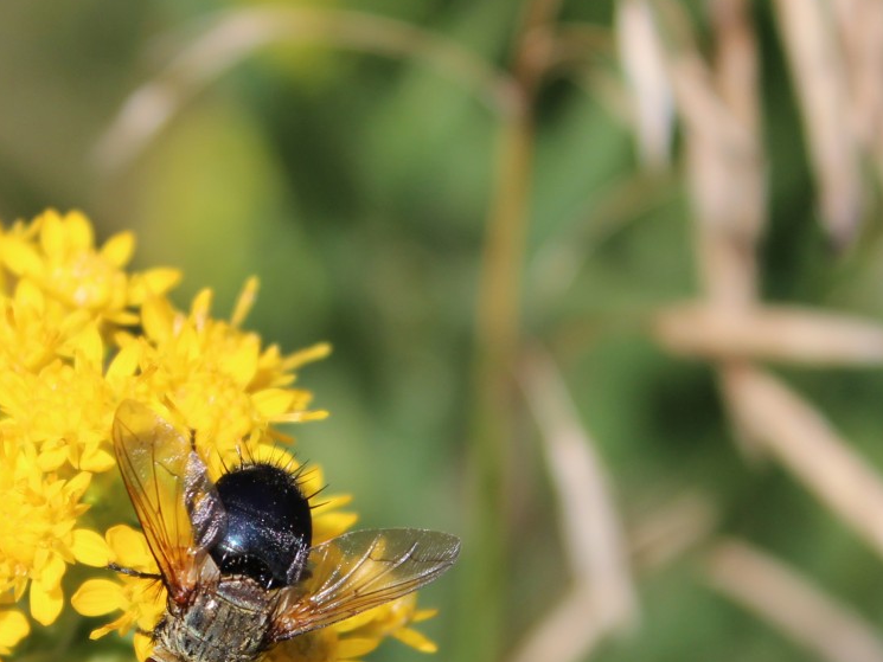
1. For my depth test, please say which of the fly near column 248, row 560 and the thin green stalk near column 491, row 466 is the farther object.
the thin green stalk
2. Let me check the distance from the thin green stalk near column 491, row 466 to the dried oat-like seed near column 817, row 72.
2.5 centimetres
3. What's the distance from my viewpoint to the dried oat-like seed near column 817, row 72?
12.7 centimetres
